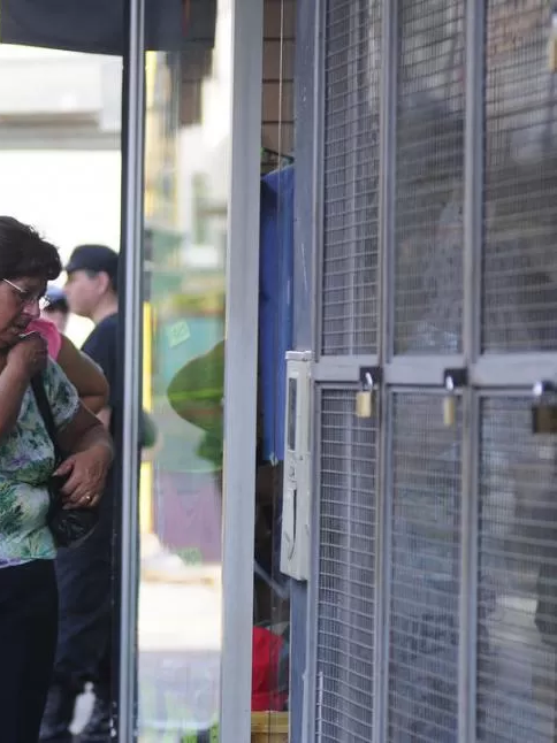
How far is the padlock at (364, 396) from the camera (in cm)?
726.6
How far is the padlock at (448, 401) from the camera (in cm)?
641.0
